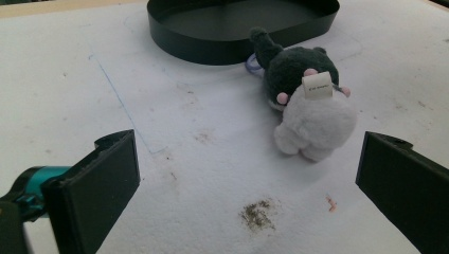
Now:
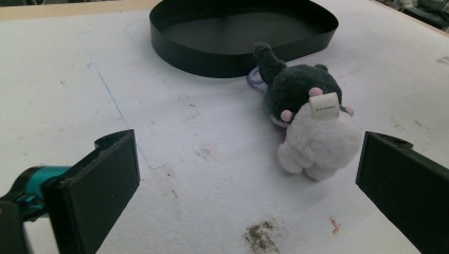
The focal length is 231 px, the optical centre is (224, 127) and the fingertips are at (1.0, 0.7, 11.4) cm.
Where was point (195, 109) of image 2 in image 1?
[194, 96]
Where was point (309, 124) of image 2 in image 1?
[303, 104]
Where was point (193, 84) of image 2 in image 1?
[192, 72]
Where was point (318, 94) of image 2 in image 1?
[310, 74]
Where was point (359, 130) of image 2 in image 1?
[354, 110]
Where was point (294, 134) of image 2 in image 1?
[289, 115]
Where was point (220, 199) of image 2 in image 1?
[218, 180]
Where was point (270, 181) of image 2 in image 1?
[267, 162]
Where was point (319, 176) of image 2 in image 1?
[315, 156]
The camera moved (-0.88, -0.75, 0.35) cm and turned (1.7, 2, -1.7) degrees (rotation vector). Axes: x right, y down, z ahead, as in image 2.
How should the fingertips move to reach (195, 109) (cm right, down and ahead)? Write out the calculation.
Match in image 1: (194, 96)
Lens distortion: small
Without the rotation = (194, 96) rotated by (-1.7, -2, 1.7) degrees = (187, 102)
Disparity in x = 187 - 195 = -8 px, too small to triangulate
Depth ~ 21.7 cm
Right of the camera = (x - centre x) * depth / focal length = (195 - 224) * 21.7 / 231 = -2.7 cm
Down from the camera = (y - centre y) * depth / focal length = (109 - 127) * 21.7 / 231 = -1.7 cm
Offset = (right, down, depth) - fingertips = (-2.7, -1.7, 21.7) - (1.0, 0.7, 11.4) = (-3.7, -2.4, 10.3) cm
Between the fingers? no
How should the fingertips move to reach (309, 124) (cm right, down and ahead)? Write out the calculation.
Match in image 1: (303, 104)
Lens distortion: small
Without the rotation = (303, 104) rotated by (-1.7, -2, 1.7) degrees = (294, 113)
Disparity in x = 294 - 309 = -15 px
Pixels from centre = 294 - 224 = 70 px
Depth = (focal length * move right - pixels from centre * move ahead) / disparity = (231 * (-0.88) - 70 * 0.35) / (-15) = (-203.28 - 24.5) / (-15) = -227.78 / (-15) = 15.2 cm
Right of the camera = (x - centre x) * depth / focal length = (309 - 224) * 15.2 / 231 = 5.6 cm
Down from the camera = (y - centre y) * depth / focal length = (124 - 127) * 15.2 / 231 = -0.2 cm
Offset = (right, down, depth) - fingertips = (5.6, -0.2, 15.2) - (1.0, 0.7, 11.4) = (4.6, -0.9, 3.8) cm
Between the fingers? no
